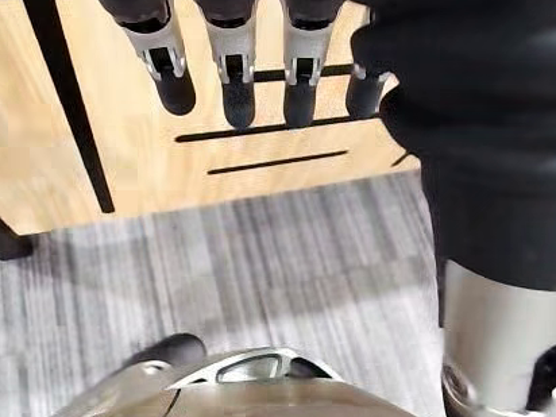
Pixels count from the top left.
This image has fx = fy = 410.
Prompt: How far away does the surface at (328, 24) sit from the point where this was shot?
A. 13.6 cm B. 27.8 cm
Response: A. 13.6 cm

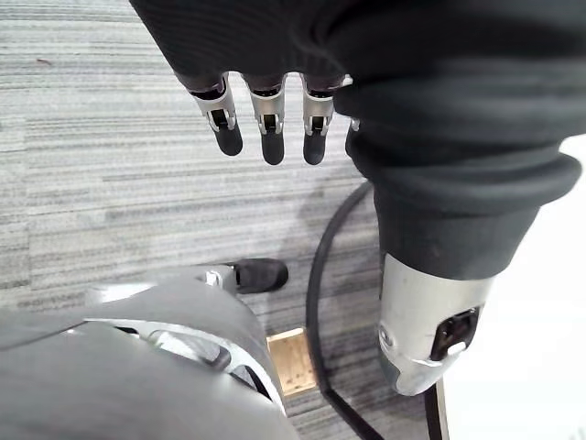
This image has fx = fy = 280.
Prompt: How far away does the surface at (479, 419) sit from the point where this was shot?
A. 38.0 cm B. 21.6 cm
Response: B. 21.6 cm

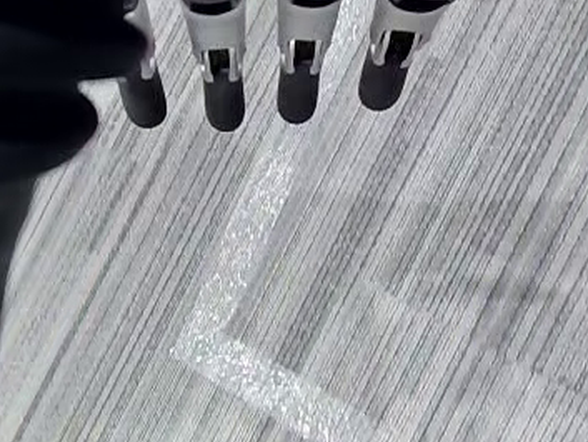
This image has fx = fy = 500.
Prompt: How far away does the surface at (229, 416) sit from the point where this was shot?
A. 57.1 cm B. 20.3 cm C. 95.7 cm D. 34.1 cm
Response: A. 57.1 cm

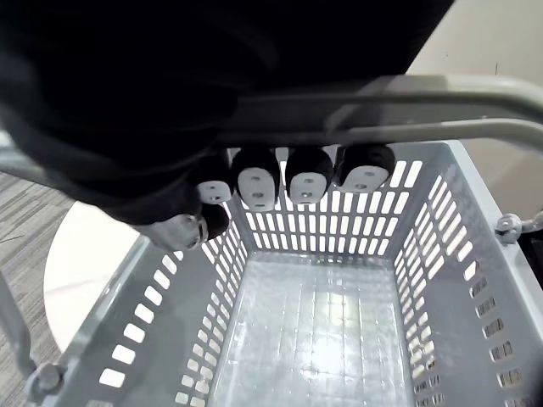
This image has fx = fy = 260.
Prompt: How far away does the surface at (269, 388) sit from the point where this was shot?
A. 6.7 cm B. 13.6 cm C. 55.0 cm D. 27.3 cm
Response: D. 27.3 cm

